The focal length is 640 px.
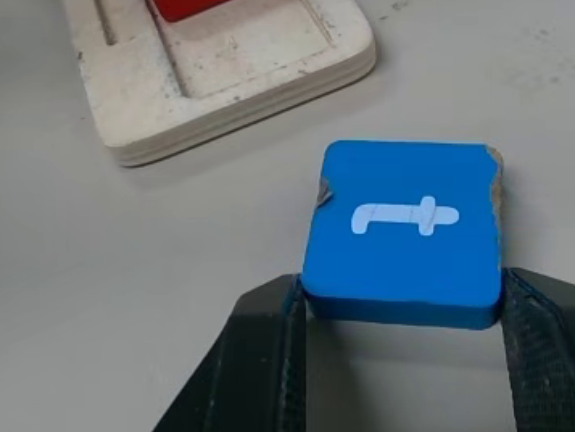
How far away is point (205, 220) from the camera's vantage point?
0.117 metres

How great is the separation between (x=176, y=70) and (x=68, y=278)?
5.0cm

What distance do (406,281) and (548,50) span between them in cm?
6.3

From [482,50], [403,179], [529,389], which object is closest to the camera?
[529,389]

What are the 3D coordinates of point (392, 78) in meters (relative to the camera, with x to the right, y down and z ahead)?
(0.021, -0.027, 0.126)

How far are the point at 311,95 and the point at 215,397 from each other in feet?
0.247

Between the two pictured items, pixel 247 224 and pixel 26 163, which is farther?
pixel 26 163

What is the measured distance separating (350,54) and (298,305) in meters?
0.060

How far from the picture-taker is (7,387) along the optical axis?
4.19 inches

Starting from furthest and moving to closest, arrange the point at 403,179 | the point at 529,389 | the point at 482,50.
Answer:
the point at 482,50
the point at 403,179
the point at 529,389

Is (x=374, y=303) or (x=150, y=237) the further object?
(x=150, y=237)

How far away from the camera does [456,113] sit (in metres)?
0.118

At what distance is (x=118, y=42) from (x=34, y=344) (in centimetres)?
7.0

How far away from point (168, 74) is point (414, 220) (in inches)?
2.54

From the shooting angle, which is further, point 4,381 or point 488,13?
point 488,13

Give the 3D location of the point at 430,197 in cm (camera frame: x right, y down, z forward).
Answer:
(2.2, -0.3, 9.7)

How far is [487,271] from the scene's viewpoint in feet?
0.288

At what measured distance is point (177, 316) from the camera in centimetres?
10.7

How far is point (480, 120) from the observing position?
0.116 meters

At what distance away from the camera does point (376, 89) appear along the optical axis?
12.5 cm

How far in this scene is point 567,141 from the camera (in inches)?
4.31

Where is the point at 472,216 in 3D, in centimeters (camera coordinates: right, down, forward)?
(2.8, 0.0, 9.3)

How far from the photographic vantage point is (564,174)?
10.6 cm
